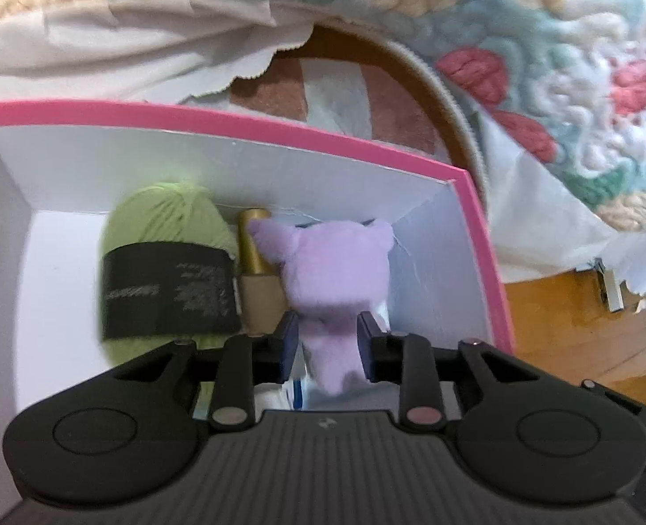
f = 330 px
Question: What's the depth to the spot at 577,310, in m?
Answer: 0.437 meters.

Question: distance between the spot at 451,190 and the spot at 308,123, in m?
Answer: 0.131 meters.

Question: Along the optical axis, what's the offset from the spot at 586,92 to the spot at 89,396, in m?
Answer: -0.062 meters.

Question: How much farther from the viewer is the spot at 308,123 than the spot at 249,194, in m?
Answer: 0.068 meters.

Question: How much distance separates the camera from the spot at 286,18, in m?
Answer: 0.161 meters.

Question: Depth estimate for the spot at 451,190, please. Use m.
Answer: 0.195 meters.

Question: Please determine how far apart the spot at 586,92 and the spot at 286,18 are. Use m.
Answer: 0.183 meters.

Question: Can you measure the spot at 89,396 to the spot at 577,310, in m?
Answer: 0.619 meters.

